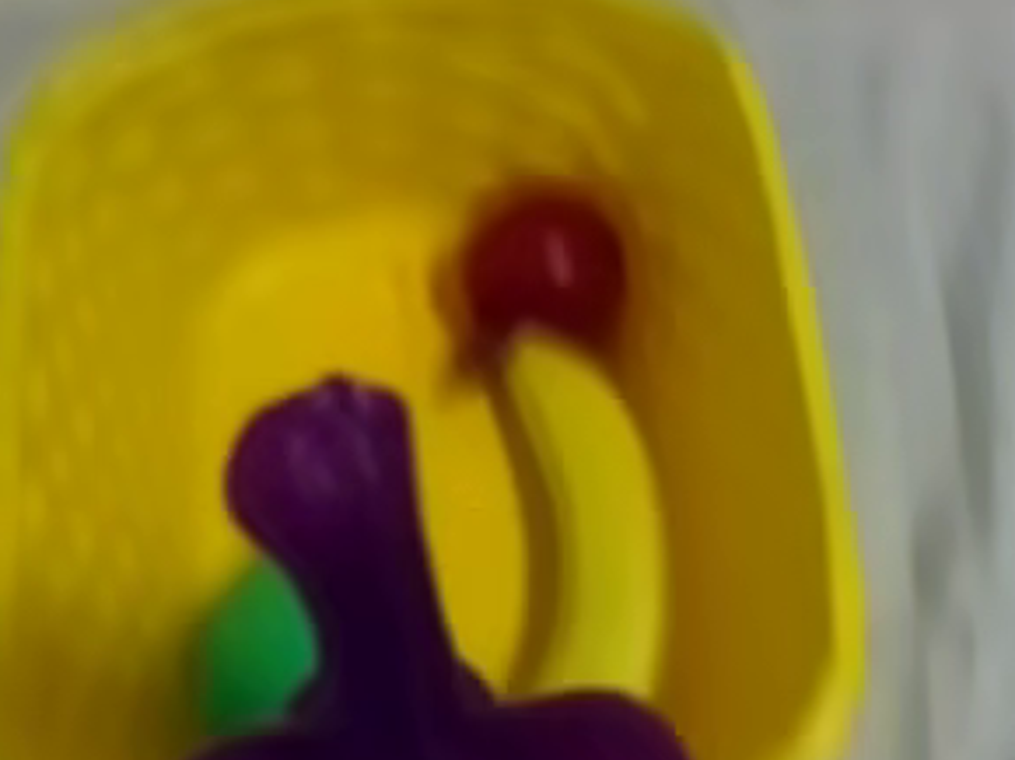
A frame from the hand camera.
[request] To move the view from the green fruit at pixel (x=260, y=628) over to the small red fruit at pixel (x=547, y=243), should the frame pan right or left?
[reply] Right
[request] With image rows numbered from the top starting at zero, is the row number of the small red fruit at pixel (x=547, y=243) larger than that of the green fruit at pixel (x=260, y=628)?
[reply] No
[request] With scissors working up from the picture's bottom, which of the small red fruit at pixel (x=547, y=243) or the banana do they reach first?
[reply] The banana
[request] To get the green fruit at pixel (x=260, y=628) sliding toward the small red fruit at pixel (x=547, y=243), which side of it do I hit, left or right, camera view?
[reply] Left
